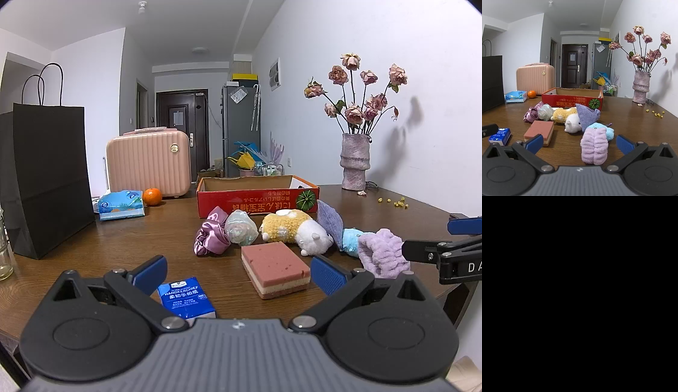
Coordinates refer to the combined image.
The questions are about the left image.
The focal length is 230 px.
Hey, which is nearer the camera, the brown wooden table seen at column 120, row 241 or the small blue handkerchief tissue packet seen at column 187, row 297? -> the small blue handkerchief tissue packet
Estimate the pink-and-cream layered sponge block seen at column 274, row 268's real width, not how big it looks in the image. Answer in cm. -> 7.9 cm
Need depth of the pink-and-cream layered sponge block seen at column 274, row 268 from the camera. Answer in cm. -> 28.8 cm
